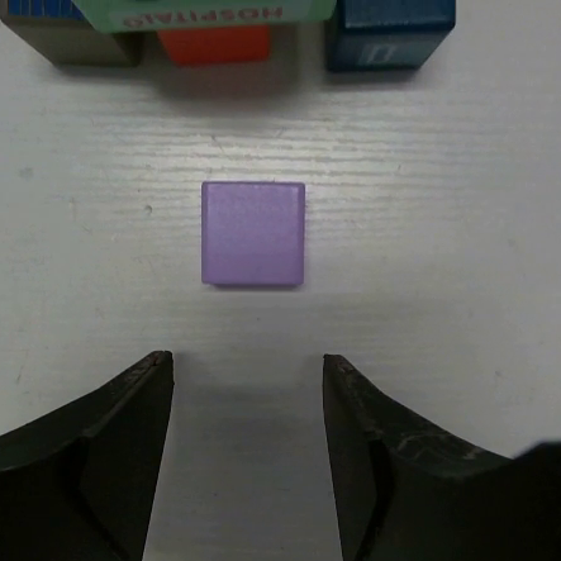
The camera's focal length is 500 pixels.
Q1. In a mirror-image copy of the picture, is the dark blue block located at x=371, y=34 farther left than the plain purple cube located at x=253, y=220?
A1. yes

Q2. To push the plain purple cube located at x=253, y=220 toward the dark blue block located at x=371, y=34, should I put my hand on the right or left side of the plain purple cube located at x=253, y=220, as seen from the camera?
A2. left

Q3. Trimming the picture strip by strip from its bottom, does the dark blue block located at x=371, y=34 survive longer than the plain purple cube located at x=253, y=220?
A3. yes

